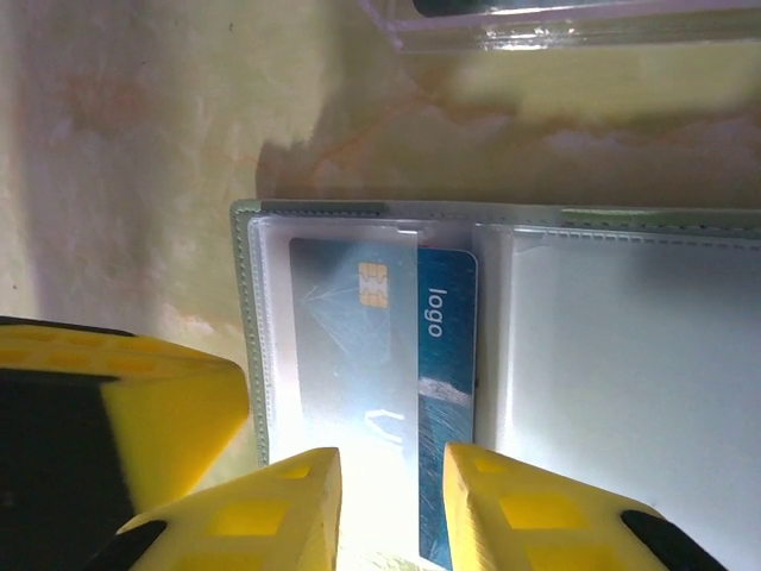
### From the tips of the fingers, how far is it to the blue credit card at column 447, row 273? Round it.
approximately 4 cm

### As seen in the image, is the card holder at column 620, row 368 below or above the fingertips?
above

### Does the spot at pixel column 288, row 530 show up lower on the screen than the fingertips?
yes

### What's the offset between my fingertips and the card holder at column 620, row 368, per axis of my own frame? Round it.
4 cm to the right, 2 cm up, 1 cm forward

